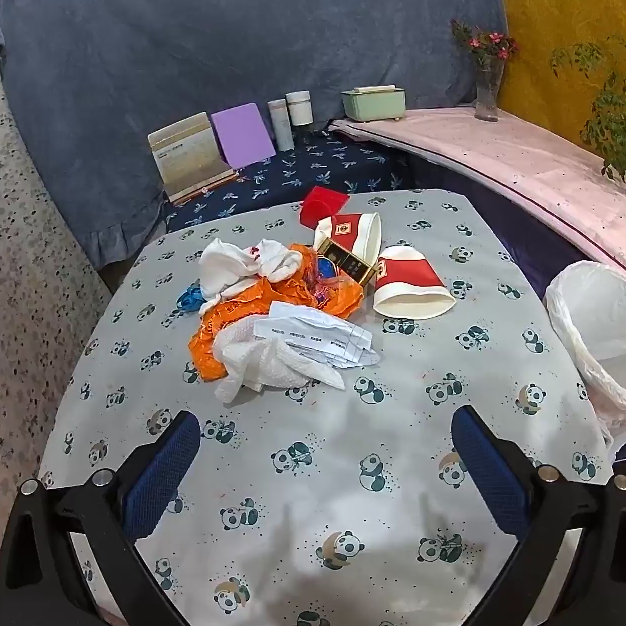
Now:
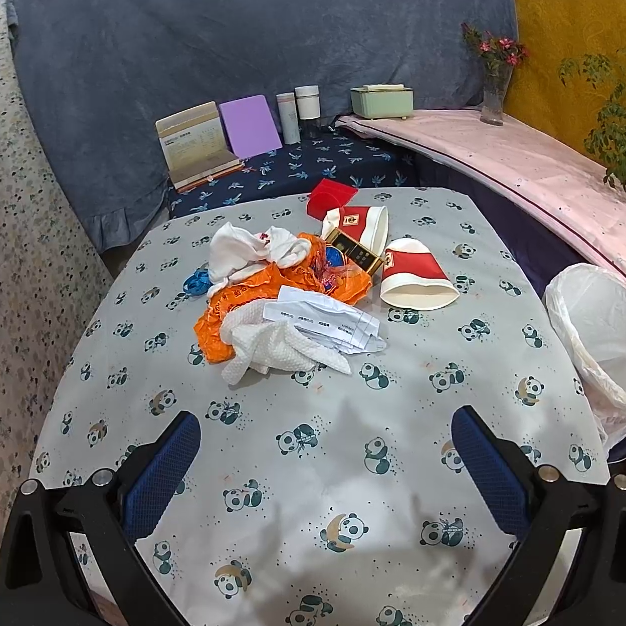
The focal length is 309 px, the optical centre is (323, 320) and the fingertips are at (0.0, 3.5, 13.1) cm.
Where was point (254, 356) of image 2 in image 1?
[247, 374]
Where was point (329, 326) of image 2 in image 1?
[321, 341]
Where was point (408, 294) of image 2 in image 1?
[402, 303]
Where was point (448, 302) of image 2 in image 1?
[444, 310]
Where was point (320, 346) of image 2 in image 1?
[313, 362]
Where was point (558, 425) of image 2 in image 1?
[560, 433]
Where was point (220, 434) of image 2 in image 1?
[216, 452]
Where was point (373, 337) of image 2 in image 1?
[366, 350]
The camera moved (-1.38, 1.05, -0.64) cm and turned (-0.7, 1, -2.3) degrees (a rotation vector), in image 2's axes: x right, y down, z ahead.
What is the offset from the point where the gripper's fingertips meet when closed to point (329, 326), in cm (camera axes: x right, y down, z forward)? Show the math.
Same point in image 1: (321, 341)
Lens distortion: small
Corrected for the turn = (321, 341) rotated by (0.7, -1, 2.3) degrees = (315, 337)
Disparity in x = 315 - 329 = -14 px
Pixels from centre = 315 - 323 = -8 px
Depth = (focal length * move right - pixels from centre * move ahead) / disparity = (309 * (-1.38) - (-8) * (-0.64)) / (-14) = (-426.42 - 5.12) / (-14) = -431.54 / (-14) = 30.8 cm
Right of the camera = (x - centre x) * depth / focal length = (329 - 323) * 30.8 / 309 = 0.6 cm
Down from the camera = (y - centre y) * depth / focal length = (326 - 320) * 30.8 / 309 = 0.6 cm
From the fingertips = (right, down, depth) - fingertips = (0.6, 0.6, 30.8) - (0.0, 3.5, 13.1) = (0.6, -2.9, 17.7) cm
Between the fingers? no
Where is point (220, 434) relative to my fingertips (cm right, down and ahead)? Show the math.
Same point in image 1: (216, 452)
Lens distortion: too large to triangulate
Depth ≈ 26.6 cm
Right of the camera ≈ -9.7 cm
Down from the camera ≈ 10.8 cm
From the fingertips = (right, down, depth) - fingertips = (-9.7, 10.8, 26.6) - (0.0, 3.5, 13.1) = (-9.7, 7.3, 13.5) cm
Between the fingers? no
